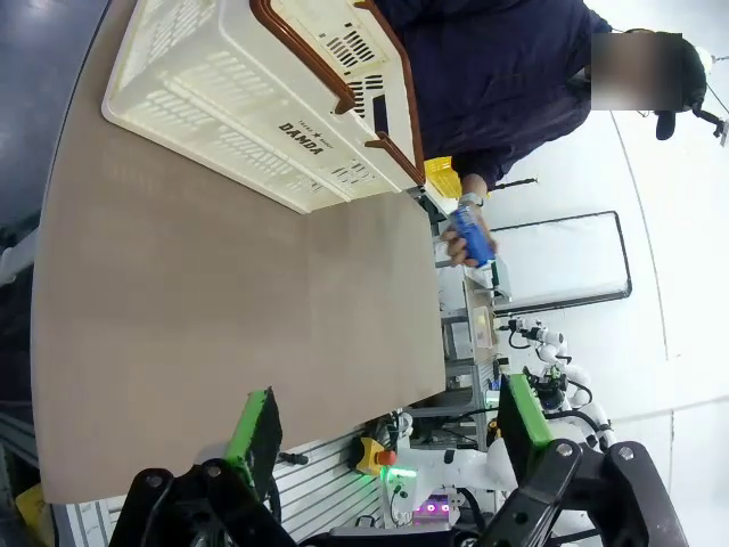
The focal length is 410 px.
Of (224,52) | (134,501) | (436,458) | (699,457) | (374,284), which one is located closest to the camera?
(134,501)

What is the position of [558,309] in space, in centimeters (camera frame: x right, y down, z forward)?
(210.6, 31.9, 417.3)

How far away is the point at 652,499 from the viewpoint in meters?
0.069

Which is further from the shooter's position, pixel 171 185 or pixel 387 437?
pixel 387 437

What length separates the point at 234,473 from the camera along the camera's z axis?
0.302 ft

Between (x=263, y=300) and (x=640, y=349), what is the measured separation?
452.5 centimetres

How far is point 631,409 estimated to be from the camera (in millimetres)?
3707

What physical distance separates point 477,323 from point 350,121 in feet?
8.313

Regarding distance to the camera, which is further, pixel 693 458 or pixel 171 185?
pixel 693 458

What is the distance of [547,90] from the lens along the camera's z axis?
82.0 centimetres

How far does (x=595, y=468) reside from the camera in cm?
8.7

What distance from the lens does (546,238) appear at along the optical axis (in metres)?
4.290

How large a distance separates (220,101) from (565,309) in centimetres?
448.9

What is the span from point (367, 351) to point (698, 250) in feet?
15.009

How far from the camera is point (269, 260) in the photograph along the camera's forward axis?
0.561 m

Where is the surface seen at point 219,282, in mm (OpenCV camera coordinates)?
(-172, 2, 465)

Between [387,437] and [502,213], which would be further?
[502,213]

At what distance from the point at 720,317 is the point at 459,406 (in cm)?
332.3

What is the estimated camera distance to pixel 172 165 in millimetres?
414

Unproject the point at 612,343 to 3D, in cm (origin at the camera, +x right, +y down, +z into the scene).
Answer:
(266.7, 68.6, 388.9)

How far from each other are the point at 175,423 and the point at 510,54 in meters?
0.897

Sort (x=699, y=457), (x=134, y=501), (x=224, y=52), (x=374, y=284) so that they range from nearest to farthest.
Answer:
(x=134, y=501)
(x=224, y=52)
(x=374, y=284)
(x=699, y=457)

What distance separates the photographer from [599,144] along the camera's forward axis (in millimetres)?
4067
